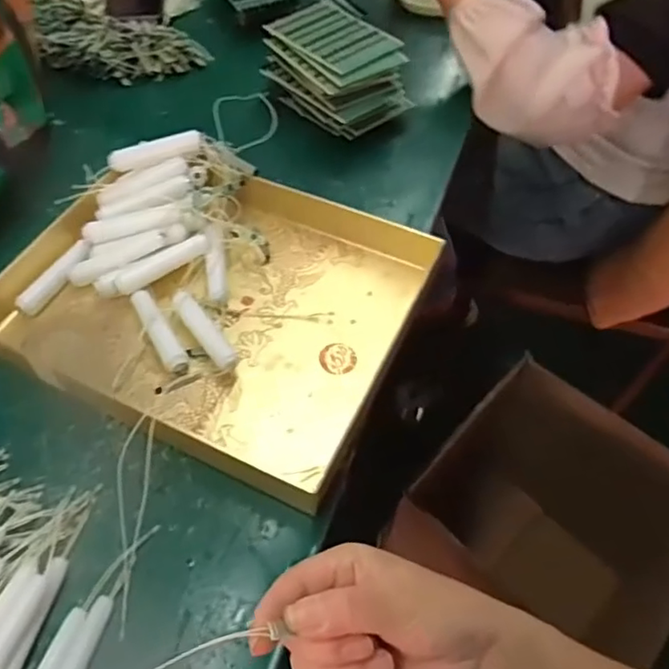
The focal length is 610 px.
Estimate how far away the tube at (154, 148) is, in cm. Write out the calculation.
Opposite edges: (107, 165), (202, 138)
True size ≈ 9.2 cm
Size in the image = √((202 - 107)² + (165 - 138)²) = 99 px
Depth = focal length · true size / size in the image = 610 · 9.2 / 99 = 56.7 cm
